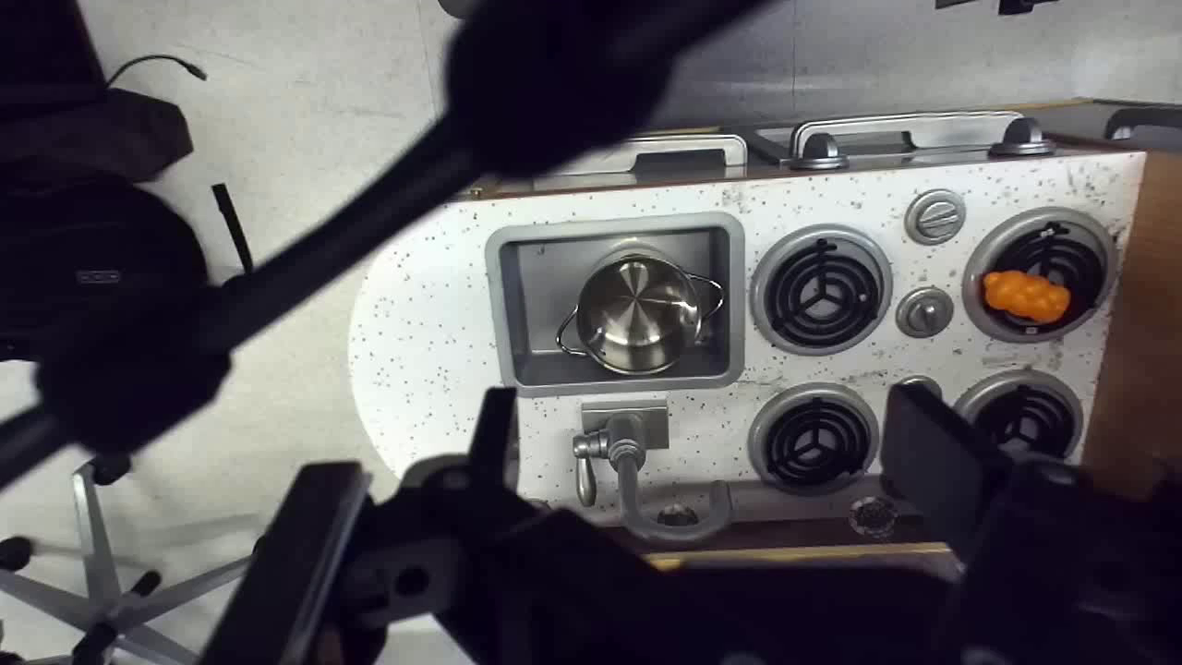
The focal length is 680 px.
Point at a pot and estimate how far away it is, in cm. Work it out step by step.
Position in the image: (638, 315)
Edge pixels: (612, 372), (661, 259)
Size in pixels = √((661 - 612)² + (372 - 259)²) = 123 px
Real size ≈ 13.1 cm
Distance from the camera = focal length × real size / size in pixels = 680 × 13.1 / 123 = 72.4 cm
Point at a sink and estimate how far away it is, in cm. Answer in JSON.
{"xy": [545, 276], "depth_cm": 72.9}
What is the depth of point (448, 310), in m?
0.712
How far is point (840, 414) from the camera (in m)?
0.706
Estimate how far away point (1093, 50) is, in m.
1.186
